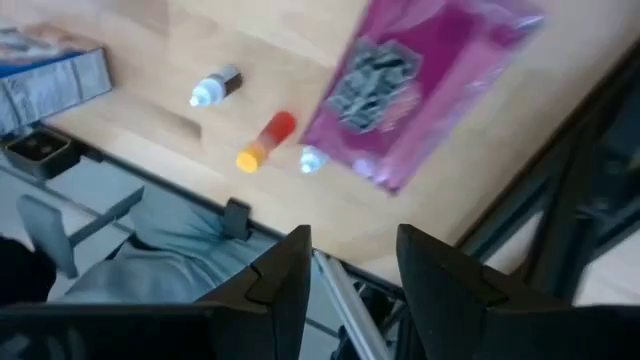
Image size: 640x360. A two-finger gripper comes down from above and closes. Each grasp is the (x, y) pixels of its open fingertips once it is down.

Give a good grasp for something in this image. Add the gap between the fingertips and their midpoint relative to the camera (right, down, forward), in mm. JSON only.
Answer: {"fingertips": [[248, 122], [286, 157]], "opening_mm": 38, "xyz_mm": [-41, -32, 242]}

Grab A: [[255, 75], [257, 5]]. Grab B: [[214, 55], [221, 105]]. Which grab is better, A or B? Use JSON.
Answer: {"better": "B", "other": "misses"}

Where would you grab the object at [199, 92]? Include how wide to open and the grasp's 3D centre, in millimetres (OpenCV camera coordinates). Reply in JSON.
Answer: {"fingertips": [[206, 58], [238, 106]], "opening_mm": 40, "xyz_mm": [-75, -76, 245]}

